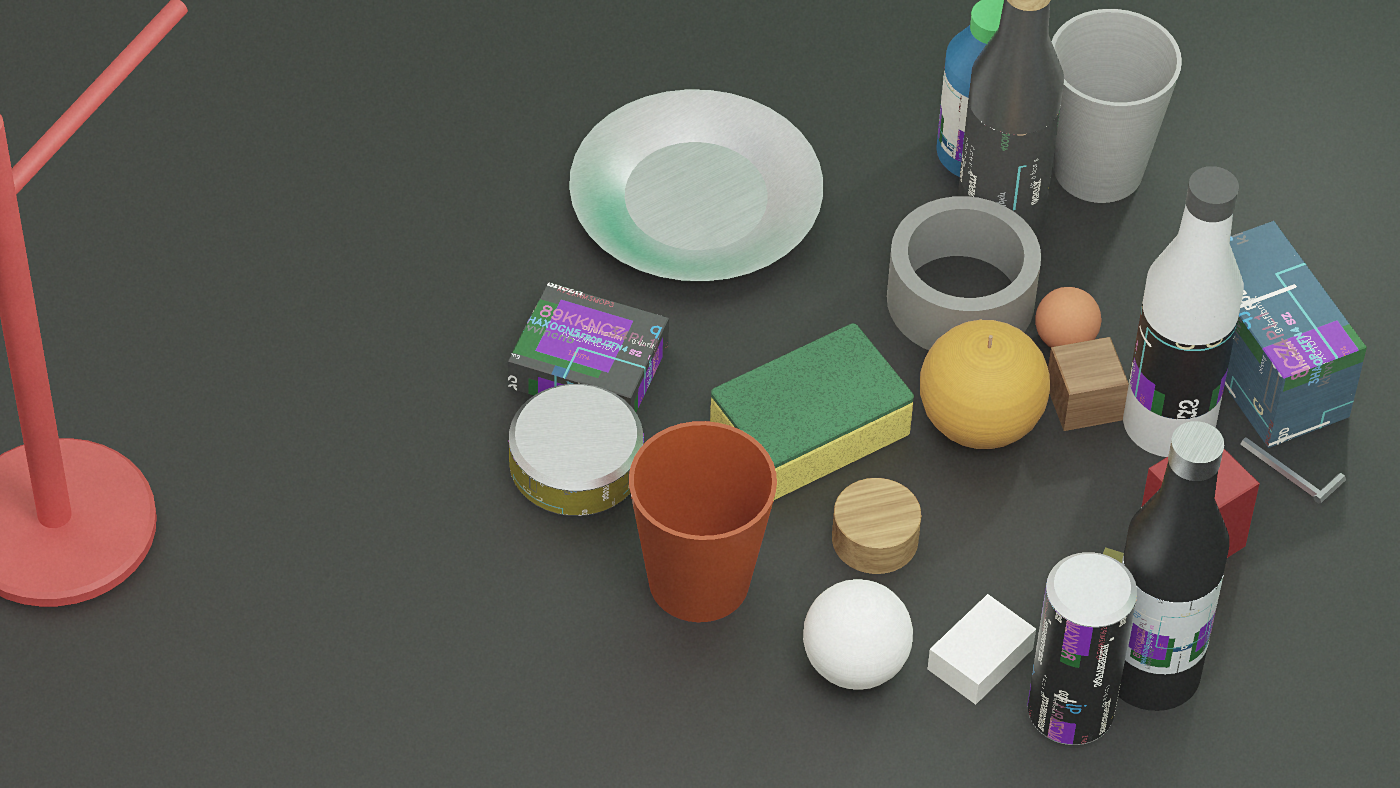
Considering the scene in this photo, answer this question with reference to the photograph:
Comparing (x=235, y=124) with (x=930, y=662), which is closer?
(x=930, y=662)

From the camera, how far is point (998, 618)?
7.933 feet

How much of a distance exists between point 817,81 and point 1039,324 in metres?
0.27

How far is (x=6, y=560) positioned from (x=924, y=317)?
0.61 meters

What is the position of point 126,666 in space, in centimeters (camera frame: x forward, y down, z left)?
(240.8, 16.7, 35.1)

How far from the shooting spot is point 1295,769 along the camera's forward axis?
2.38 meters

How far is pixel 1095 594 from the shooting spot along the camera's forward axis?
90.28 inches

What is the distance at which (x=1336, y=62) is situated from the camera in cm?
274.2

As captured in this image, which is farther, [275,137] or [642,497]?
[275,137]

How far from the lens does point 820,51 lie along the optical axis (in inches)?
107.78

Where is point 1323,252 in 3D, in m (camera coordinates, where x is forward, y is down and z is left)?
(2.634, -0.095, -0.417)

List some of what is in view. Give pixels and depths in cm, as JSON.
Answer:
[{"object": "plate", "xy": [696, 185], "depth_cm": 265.3}, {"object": "sponge", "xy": [818, 406], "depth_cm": 249.3}]

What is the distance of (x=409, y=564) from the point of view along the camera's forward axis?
246.0cm

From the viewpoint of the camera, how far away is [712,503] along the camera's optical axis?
2.45m

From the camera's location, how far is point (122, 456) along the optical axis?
249.1cm

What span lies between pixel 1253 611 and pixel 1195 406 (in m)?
0.14

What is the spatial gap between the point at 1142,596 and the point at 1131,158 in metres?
0.41
